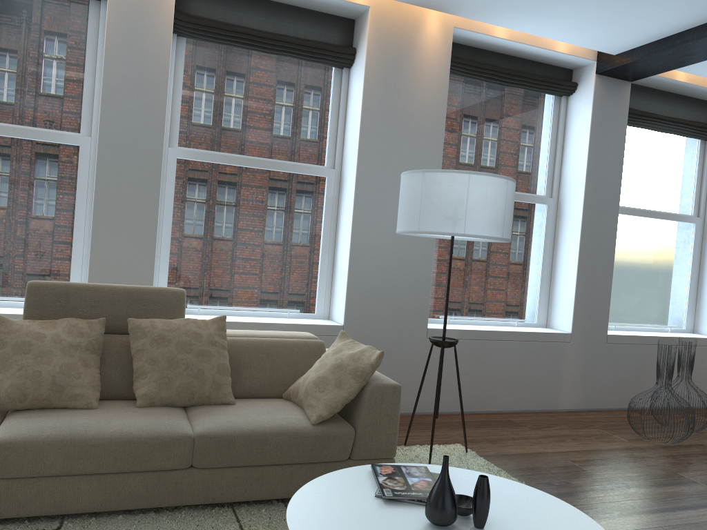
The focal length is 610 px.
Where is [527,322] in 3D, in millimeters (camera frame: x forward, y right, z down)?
(5487, 1556, 517)

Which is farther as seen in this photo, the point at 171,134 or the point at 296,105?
the point at 296,105

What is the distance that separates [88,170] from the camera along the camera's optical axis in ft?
13.5

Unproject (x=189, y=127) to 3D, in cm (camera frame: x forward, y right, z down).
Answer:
(439, -118, -99)

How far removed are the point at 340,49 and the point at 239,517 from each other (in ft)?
11.0

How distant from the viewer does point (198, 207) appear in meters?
4.40

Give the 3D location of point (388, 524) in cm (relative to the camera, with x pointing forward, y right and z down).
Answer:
(188, 11, 79)

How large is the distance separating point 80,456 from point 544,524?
1826 millimetres

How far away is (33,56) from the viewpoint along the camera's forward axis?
401 cm

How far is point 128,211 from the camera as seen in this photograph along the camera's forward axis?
3.92m

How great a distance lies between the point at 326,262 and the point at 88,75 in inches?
83.3

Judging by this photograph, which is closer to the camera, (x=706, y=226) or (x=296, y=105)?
(x=296, y=105)

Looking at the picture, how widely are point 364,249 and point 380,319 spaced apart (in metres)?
0.54

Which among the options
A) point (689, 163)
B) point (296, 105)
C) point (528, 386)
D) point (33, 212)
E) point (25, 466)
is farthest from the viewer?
point (689, 163)

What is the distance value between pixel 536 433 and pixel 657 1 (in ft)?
10.0

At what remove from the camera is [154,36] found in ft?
12.9

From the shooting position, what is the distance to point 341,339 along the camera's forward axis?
3.43 m

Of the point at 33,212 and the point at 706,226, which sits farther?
the point at 706,226

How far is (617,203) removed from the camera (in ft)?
17.6

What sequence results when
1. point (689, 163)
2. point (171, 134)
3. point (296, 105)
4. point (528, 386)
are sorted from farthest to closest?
point (689, 163)
point (528, 386)
point (296, 105)
point (171, 134)

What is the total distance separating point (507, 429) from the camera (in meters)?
4.54

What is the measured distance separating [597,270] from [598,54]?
1.84 m

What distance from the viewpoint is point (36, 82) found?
13.2 feet
